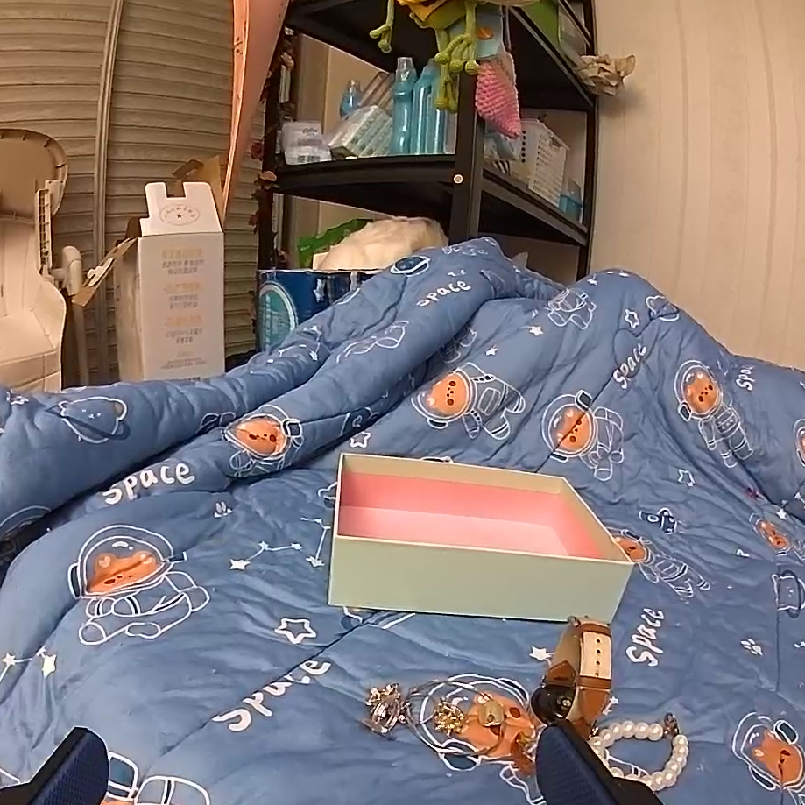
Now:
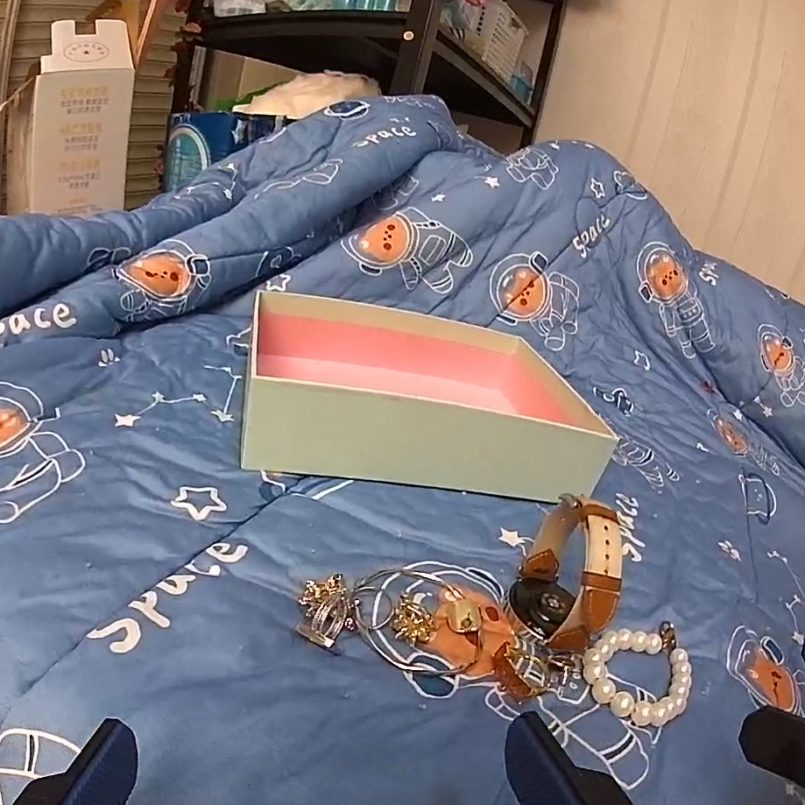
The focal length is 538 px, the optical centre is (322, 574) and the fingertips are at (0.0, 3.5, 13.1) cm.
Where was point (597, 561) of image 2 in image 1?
[590, 667]
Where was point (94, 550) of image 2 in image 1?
[218, 661]
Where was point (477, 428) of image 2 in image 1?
[514, 568]
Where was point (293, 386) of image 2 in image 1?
[367, 543]
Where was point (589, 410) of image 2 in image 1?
[619, 539]
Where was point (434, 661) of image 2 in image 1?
[463, 746]
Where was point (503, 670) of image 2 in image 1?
[517, 753]
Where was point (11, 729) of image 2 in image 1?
[154, 776]
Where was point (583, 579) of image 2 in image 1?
[579, 681]
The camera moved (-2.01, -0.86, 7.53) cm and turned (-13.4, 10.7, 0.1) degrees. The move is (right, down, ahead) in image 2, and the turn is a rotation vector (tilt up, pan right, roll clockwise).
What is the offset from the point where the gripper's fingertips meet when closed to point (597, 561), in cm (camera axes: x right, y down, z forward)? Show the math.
Same point in image 1: (590, 667)
Lens distortion: large, but it mostly cancels out here
Without the rotation = (590, 667) rotated by (13.4, -10.7, -0.1) degrees = (471, 538)
Parallax in x = 471 − 597 = -126 px
Pixels from centre = 471 − 322 = 149 px
Depth = (focal length × move right − pixels from centre × move ahead) ÷ parallax = (538 × (-2.01) − 149 × 7.53) ÷ (-126) = (-1081.38 − 1121.97) ÷ (-126) = -2203.35 ÷ (-126) = 17.5 cm
Right of the camera ≈ 9.9 cm
Down from the camera ≈ -0.5 cm
Offset = (right, down, depth) − fingertips = (9.9, -0.5, 17.5) − (0.0, 3.5, 13.1) = (9.9, -4.0, 4.4) cm
Would closing now pinch that exact spot? no
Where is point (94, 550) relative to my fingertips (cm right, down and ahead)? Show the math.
Same point in image 1: (218, 661)
Lens distortion: too large to triangulate
Estimated depth ≈ 18.9 cm
Right of the camera ≈ -8.6 cm
Down from the camera ≈ -0.9 cm
Offset = (right, down, depth) − fingertips = (-8.6, -0.9, 18.9) − (0.0, 3.5, 13.1) = (-8.6, -4.4, 5.8) cm
Would closing now pinch that exact spot? no
